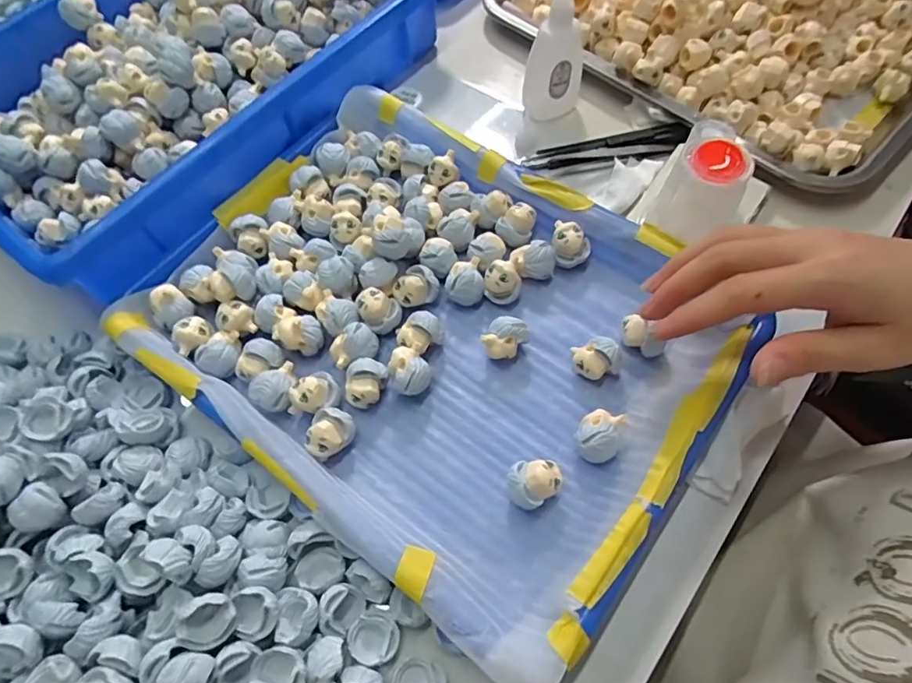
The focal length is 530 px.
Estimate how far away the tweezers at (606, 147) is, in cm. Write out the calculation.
Opposite edges: (521, 165), (690, 132)
Actual size parallel to the image plane ≈ 12.8 cm
Apparent size = √((690 - 521)² + (165 - 132)²) = 172 px
Depth = focal length · actual size / apparent size = 530 · 12.8 / 172 = 39.4 cm
